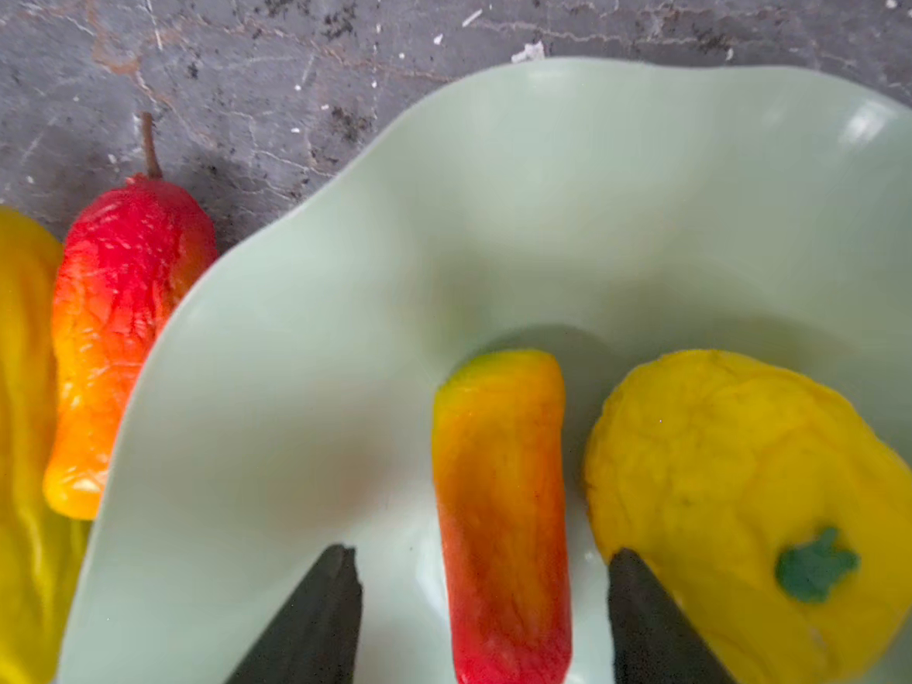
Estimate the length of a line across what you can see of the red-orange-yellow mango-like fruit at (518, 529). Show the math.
Real size ≈ 2.9 cm
Edge pixels: (441, 532), (565, 528)
Apparent size = √((565 − 441)² + (532 − 528)²) = 124 px
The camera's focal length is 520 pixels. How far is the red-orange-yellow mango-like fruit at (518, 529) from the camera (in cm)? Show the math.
Distance = focal length × real size / apparent size = 520 × 2.9 / 124 = 12.2 cm
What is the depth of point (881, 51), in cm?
16.8
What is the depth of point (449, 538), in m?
0.12
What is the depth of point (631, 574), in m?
0.09
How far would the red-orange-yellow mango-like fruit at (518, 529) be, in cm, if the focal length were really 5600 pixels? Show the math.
Distance = focal length × real size / apparent size = 5600 × 2.9 / 124 = 131.0 cm
